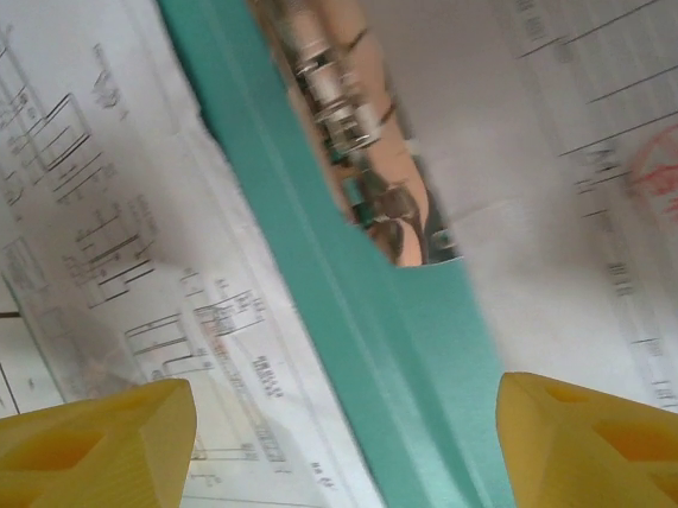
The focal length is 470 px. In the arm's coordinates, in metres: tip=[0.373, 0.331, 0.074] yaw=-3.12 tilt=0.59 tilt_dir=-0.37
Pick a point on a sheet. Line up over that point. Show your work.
Sheet: at (102, 194)
Going straight down, the gripper lands at: (438, 306)
Offset right in the image ≈ -0.157 m
Offset up in the image ≈ 0.022 m
Image right, in the arm's axes = (cos(yaw), sin(yaw)) = (cos(-3.12), sin(-3.12)) = (-1.000, -0.022)
Image up, in the arm's axes = (-sin(yaw), cos(yaw)) = (0.022, -1.000)
Move = offset right · image right + offset up · image up = -0.157 · (-1.000, -0.022) + 0.022 · (0.022, -1.000) = (0.157, -0.019) m
New position = tip + move = (0.373, 0.331) + (0.157, -0.019) = (0.530, 0.312) m
Length of the move = √(0.157² + (-0.019)²) = 0.158 m
Already lined up (within 0.02 m)? 0.158 ≥ 0.02, so no
